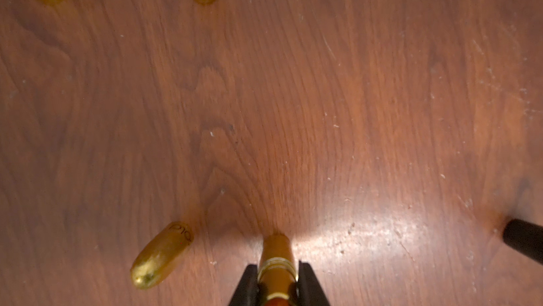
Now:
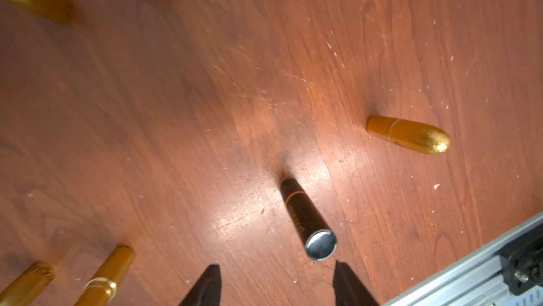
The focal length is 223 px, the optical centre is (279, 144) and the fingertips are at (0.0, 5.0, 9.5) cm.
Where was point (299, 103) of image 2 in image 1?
out of view
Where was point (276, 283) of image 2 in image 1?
out of view
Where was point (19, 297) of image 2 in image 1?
[166, 260]
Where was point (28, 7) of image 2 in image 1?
out of view
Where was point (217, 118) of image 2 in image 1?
[455, 108]
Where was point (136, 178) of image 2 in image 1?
[333, 151]
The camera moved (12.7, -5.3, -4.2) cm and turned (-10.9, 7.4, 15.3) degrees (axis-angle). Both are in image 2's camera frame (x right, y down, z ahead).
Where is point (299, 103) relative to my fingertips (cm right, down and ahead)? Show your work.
Match in image 1: out of view, so can't triangulate
Depth ≈ 19.0 cm
Right of the camera ≈ 1.7 cm
Down from the camera ≈ -3.2 cm
From the fingertips = (right, down, depth) - fingertips = (1.7, -3.2, 19.0) - (0.0, 5.0, 9.5) = (1.7, -8.2, 9.5) cm
Between the fingers? no
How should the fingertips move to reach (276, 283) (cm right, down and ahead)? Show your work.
Match in image 1: out of view, so can't triangulate
Depth ≈ 22.5 cm
Right of the camera ≈ -0.4 cm
Down from the camera ≈ 13.1 cm
From the fingertips = (right, down, depth) - fingertips = (-0.4, 13.1, 22.5) - (0.0, 5.0, 9.5) = (-0.4, 8.1, 13.0) cm
Between the fingers? no
